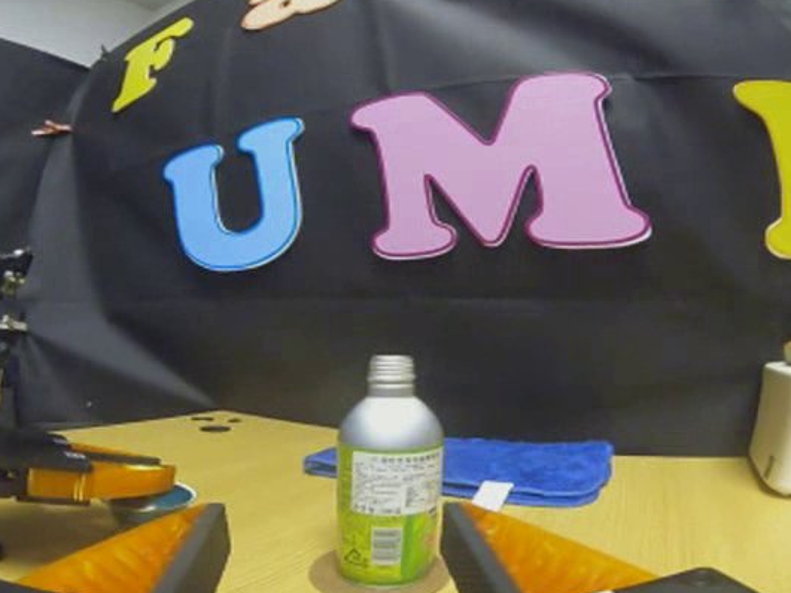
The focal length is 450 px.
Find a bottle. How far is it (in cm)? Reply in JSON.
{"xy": [389, 489], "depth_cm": 24.0}
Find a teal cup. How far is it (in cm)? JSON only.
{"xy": [158, 504], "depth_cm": 31.7}
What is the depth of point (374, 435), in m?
0.24
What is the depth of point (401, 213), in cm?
60.9
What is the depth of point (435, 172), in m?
0.57
